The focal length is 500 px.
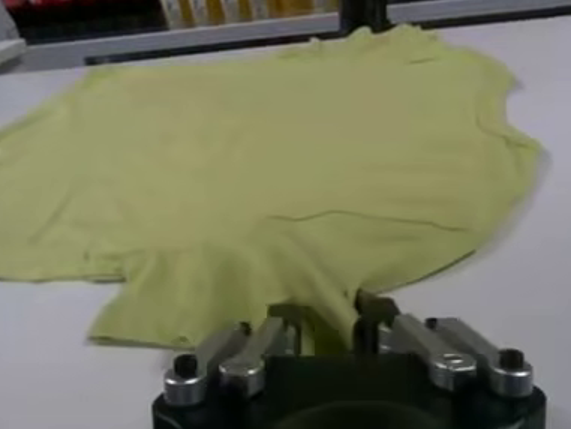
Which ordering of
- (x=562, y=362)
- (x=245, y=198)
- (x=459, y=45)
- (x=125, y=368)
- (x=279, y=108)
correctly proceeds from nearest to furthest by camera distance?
(x=562, y=362) → (x=125, y=368) → (x=245, y=198) → (x=279, y=108) → (x=459, y=45)

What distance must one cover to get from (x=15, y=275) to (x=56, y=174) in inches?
5.37

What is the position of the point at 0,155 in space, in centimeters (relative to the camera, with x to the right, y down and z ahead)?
(-27.4, -5.7, 49.6)

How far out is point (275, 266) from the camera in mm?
253

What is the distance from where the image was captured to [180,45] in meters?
1.21

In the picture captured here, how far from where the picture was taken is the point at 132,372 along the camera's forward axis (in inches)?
9.32

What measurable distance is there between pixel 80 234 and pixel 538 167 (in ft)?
1.02

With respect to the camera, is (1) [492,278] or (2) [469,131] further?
(2) [469,131]

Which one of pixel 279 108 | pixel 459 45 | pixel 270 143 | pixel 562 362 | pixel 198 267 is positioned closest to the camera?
pixel 562 362

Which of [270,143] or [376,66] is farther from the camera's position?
[376,66]

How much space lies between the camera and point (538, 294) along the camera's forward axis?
228 mm

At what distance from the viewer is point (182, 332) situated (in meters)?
0.24

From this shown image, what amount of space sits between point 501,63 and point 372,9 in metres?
0.60

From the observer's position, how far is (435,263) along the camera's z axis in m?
0.26

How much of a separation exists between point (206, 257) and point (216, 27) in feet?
3.28

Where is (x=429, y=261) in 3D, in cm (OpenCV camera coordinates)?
(7.6, 2.5, 25.7)

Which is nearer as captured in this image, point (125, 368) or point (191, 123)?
point (125, 368)

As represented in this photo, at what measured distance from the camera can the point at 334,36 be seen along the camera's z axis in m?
1.14

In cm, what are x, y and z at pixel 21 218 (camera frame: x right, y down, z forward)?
(-19.2, 0.3, 37.7)

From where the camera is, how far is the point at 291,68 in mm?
565

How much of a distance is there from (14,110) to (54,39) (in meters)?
0.79

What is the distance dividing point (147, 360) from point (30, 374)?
58mm

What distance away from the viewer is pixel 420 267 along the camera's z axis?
0.26 m
